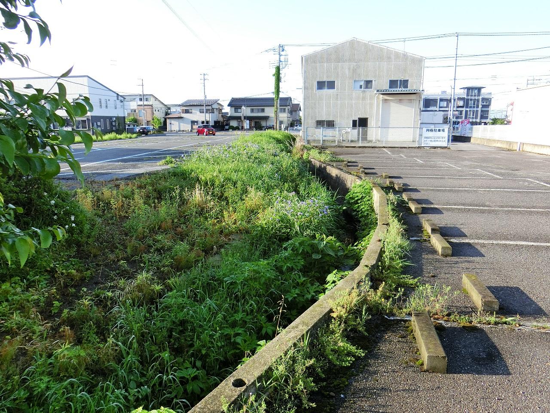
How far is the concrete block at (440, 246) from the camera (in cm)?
496.9
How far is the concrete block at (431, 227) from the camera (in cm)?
567.6
